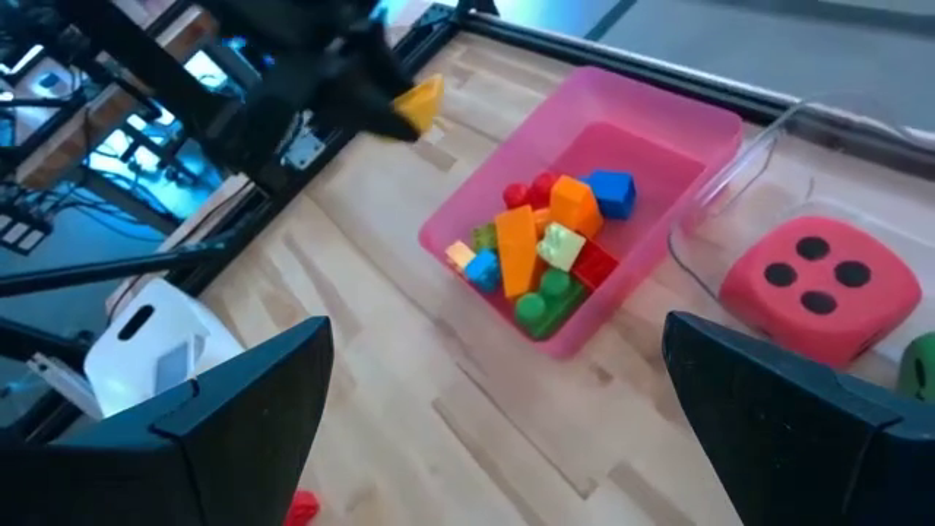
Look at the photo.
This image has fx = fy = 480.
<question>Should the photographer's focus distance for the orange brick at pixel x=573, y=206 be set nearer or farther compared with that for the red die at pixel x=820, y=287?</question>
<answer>Farther.</answer>
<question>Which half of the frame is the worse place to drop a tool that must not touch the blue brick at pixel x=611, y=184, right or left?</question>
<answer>Right.</answer>
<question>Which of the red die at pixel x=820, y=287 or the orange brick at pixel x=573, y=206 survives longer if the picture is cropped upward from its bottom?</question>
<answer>The orange brick.</answer>
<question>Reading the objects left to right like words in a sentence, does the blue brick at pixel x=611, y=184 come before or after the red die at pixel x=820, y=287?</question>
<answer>Before.</answer>
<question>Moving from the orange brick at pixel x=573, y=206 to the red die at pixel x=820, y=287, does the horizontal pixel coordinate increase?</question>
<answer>Yes.</answer>
